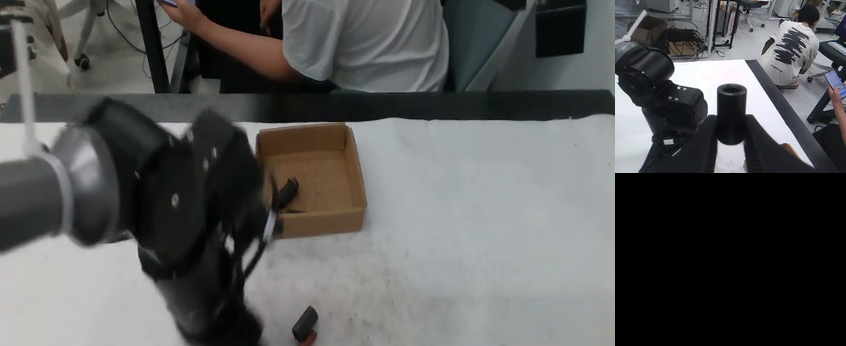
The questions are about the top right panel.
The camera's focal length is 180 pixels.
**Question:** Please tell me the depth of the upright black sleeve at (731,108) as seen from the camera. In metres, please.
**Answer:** 0.100 metres

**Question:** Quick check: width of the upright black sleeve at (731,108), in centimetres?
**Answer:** 1.7 centimetres

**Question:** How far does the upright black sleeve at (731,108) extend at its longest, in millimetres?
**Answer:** 37 millimetres

